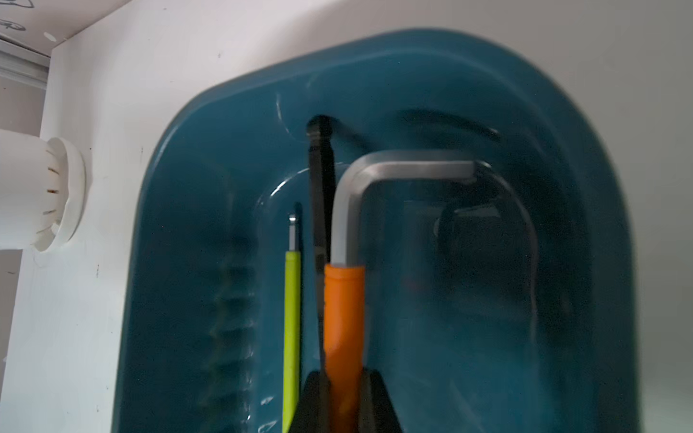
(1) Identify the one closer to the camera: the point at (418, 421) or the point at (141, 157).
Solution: point at (418, 421)
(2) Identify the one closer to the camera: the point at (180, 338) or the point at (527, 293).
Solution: point at (527, 293)
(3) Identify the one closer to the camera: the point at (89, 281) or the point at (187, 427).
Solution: point at (187, 427)
